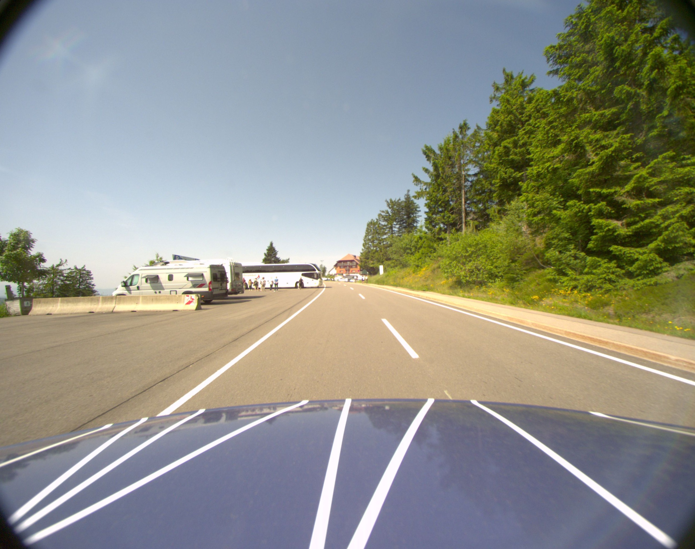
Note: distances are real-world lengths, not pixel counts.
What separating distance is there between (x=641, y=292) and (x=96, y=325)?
19531 mm

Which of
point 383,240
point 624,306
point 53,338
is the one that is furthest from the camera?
point 383,240

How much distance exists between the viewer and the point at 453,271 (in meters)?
18.8

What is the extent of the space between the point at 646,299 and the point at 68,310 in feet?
78.5

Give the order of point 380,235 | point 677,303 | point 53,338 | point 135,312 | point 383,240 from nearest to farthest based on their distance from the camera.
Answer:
1. point 677,303
2. point 53,338
3. point 135,312
4. point 383,240
5. point 380,235

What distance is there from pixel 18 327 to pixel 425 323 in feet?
50.9

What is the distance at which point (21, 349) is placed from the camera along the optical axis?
6.30 metres

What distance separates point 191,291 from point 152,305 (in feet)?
7.42

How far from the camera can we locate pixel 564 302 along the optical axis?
34.2ft

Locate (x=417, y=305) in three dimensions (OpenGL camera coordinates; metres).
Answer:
(3.70, -1.50, -13.06)

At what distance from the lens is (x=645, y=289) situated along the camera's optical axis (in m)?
8.17

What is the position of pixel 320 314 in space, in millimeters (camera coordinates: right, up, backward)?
(-1269, -1631, -10779)

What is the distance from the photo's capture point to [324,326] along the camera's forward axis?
8217mm

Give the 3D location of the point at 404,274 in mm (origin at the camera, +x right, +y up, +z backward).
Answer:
(7966, 337, -35047)

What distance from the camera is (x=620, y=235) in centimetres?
882

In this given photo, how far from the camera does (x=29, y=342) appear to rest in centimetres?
700

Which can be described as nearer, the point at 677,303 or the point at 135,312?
the point at 677,303

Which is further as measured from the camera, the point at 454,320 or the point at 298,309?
the point at 298,309

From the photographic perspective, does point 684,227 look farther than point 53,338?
Yes

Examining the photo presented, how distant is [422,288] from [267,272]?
20.4 metres

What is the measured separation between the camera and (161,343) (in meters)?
6.62

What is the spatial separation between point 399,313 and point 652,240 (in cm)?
914

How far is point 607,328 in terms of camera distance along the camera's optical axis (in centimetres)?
716
